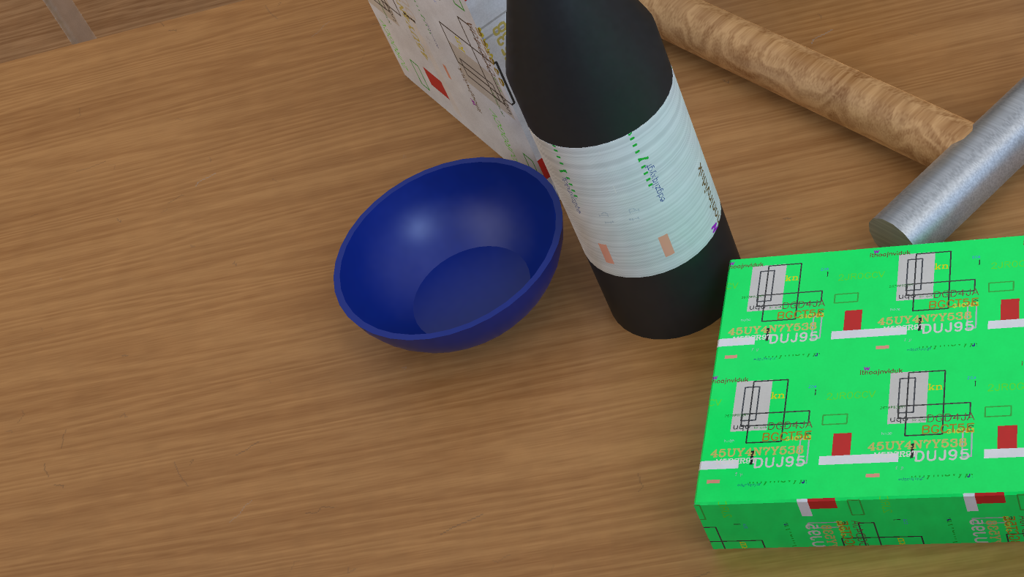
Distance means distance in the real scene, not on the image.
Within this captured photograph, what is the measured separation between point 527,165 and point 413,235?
0.204 feet

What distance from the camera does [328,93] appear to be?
0.966m

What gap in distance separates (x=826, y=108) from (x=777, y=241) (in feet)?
0.221

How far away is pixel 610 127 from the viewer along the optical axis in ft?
2.256

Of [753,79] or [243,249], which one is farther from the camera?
[243,249]

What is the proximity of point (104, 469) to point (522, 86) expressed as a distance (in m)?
0.286

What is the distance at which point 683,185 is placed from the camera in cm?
72.2

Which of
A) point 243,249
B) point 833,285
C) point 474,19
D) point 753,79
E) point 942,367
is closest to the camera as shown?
point 942,367

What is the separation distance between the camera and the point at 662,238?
0.731 metres

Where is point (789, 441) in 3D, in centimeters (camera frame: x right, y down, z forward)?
(10.2, 5.6, 67.9)

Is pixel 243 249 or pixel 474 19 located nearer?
pixel 474 19

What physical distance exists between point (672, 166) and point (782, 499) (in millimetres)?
137

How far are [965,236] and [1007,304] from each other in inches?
2.93

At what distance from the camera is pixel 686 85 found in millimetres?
877

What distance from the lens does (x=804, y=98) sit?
82.1 cm

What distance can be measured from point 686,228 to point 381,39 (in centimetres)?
30.5

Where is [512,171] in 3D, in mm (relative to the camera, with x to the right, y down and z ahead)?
(0, -52, 826)

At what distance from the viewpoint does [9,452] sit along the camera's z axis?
0.863 metres

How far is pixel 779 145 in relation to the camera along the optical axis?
829 mm

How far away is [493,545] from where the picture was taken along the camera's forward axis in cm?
73.2

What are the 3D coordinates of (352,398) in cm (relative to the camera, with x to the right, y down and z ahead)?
(-7.1, 4.9, 81.2)

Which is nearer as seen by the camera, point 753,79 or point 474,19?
point 474,19

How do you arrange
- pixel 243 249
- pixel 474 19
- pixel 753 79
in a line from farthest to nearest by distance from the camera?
1. pixel 243 249
2. pixel 753 79
3. pixel 474 19
